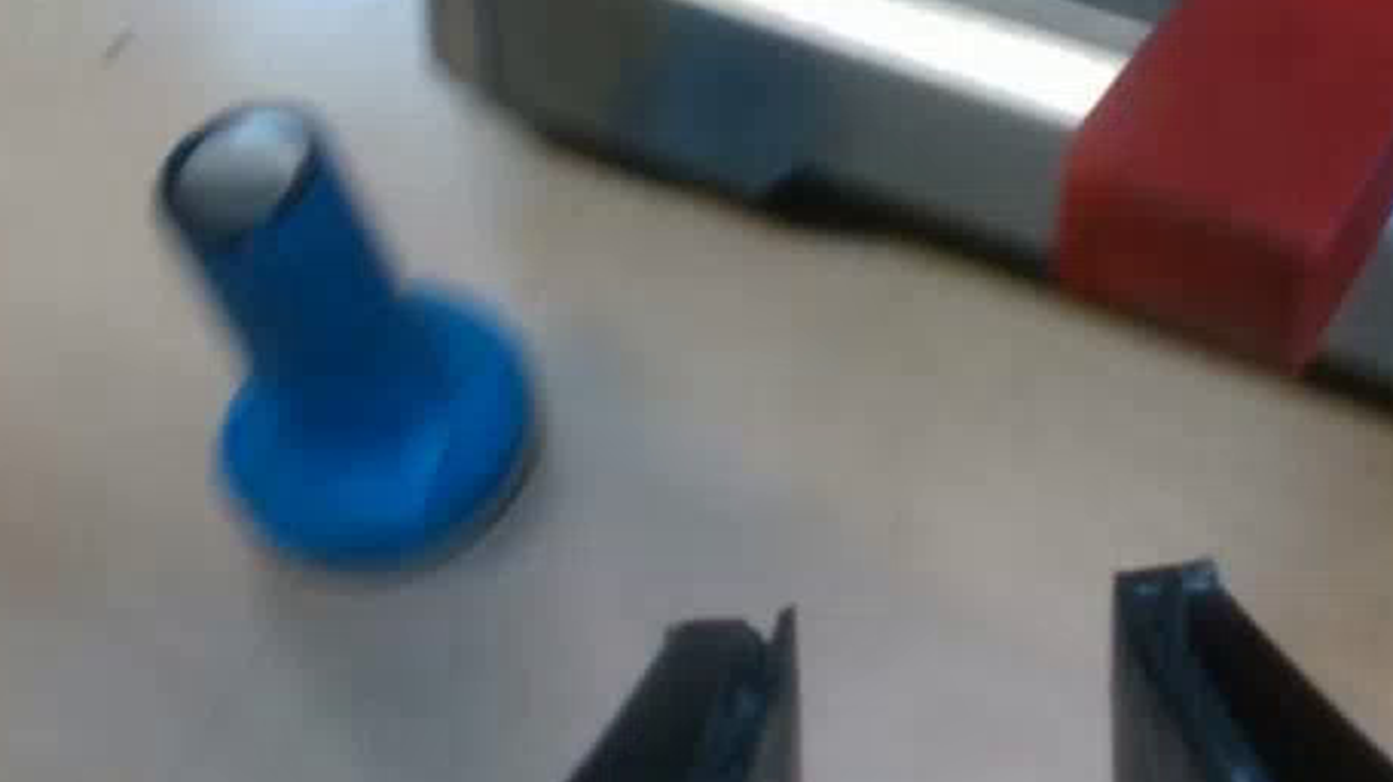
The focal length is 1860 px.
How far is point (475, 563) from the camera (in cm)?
30.7
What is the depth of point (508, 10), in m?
0.327
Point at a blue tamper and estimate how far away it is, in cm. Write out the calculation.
Pixel: (340, 358)
Opposite edges: (304, 113), (407, 559)
Apparent size = sqrt((407 - 304)^2 + (559 - 113)^2) = 458 px
Real size ≈ 7.4 cm
Distance from the camera = focal length * real size / apparent size = 1860 * 7.4 / 458 = 30.1 cm
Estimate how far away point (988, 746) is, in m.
0.280
